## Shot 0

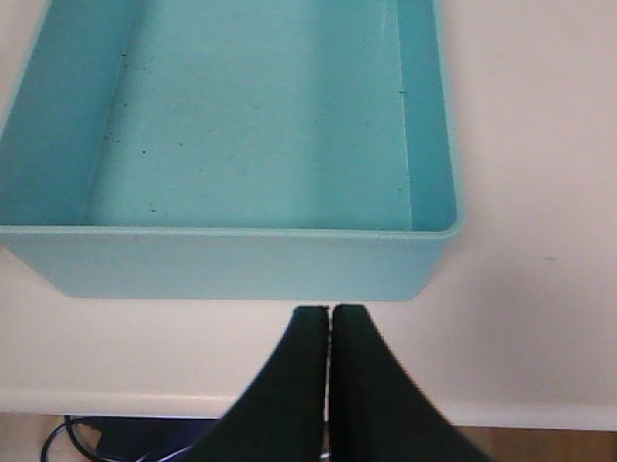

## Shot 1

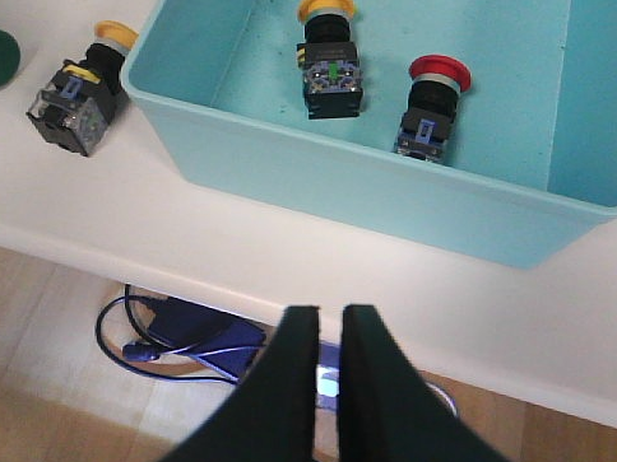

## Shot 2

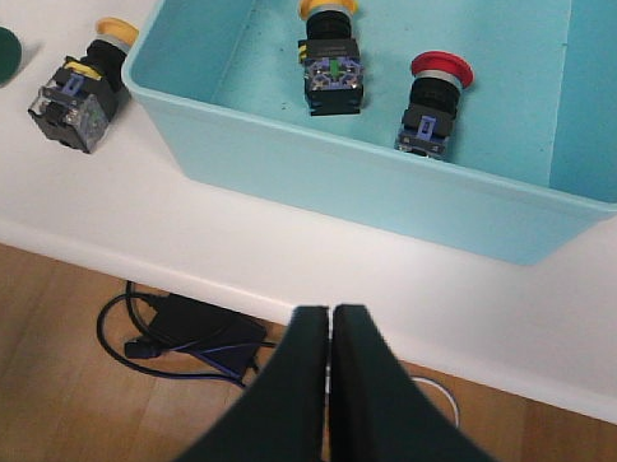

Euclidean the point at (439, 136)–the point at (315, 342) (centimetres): 27.5
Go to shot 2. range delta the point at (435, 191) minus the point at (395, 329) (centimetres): -5.4
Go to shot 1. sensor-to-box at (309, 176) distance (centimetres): 31.9
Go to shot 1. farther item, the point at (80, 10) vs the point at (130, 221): point at (80, 10)
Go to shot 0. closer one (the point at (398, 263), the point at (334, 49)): point at (398, 263)
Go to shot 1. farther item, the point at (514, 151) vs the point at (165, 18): point at (514, 151)
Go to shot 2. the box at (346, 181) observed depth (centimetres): 31.6
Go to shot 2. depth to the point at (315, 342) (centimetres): 9.7
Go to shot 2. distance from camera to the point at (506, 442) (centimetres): 109.3
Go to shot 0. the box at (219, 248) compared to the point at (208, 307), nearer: box at (219, 248)
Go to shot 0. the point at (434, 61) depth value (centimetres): 36.3
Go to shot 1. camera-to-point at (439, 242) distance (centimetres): 35.6
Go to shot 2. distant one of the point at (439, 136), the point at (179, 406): point at (179, 406)
